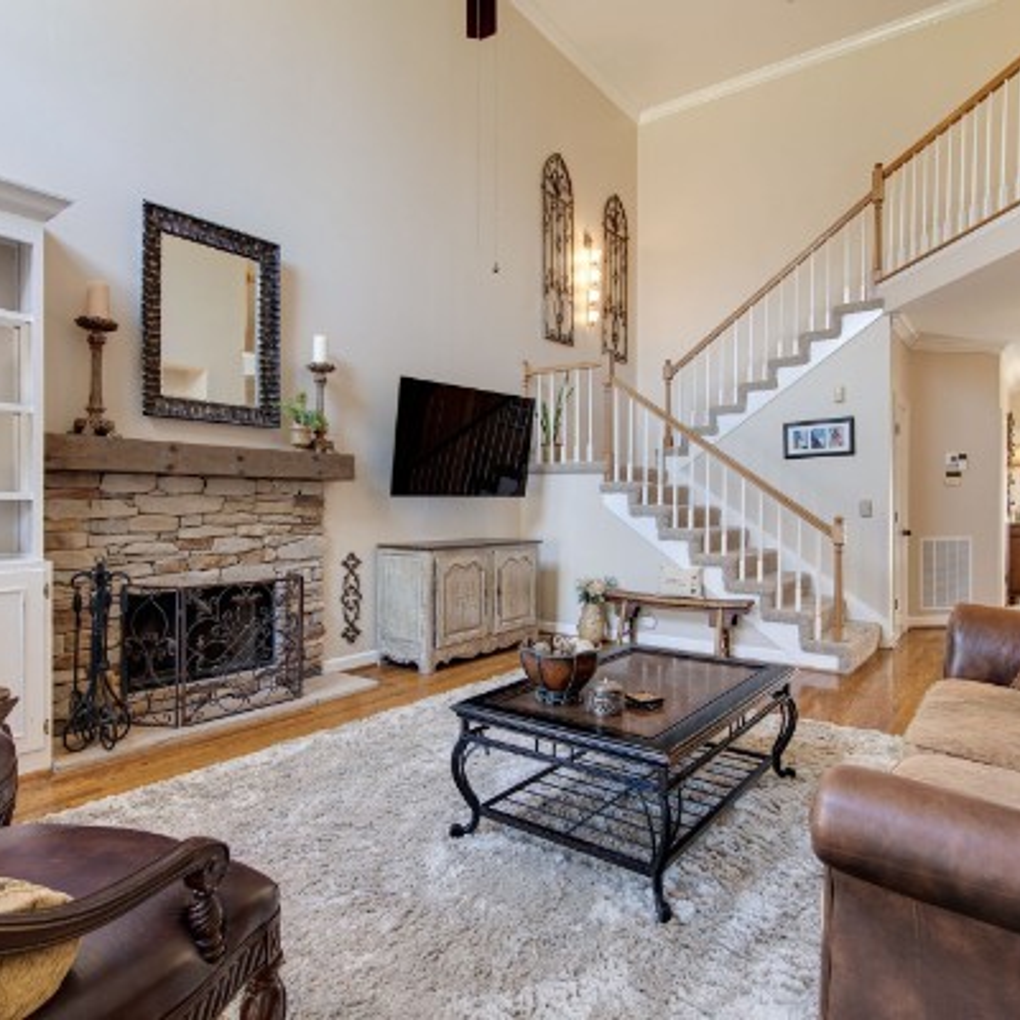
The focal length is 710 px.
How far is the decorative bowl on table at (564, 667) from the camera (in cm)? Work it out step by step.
Endpoints: (520, 660), (598, 660)
Real size ≈ 27.9 cm
Size in the image = 598 - 520 = 78 px
Depth = focal length · real size / size in the image = 710 · 27.9 / 78 = 254.0 cm
